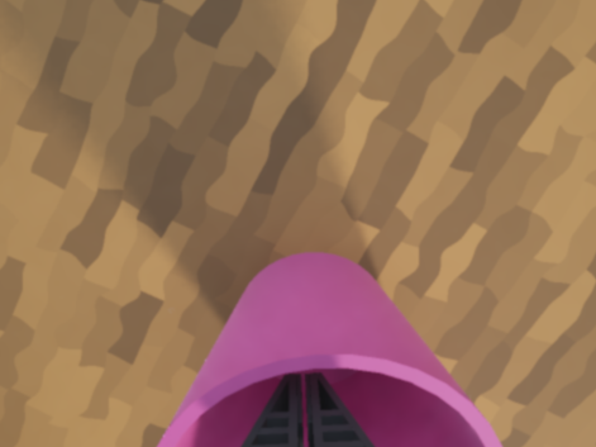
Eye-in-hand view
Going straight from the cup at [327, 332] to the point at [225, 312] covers eight centimetres.
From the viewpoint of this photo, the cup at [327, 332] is ten centimetres away.
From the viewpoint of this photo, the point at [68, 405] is nineteen centimetres away.
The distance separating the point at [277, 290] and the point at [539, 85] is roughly ten centimetres.
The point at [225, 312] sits eighteen centimetres from the camera.
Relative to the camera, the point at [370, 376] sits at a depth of seventeen centimetres.
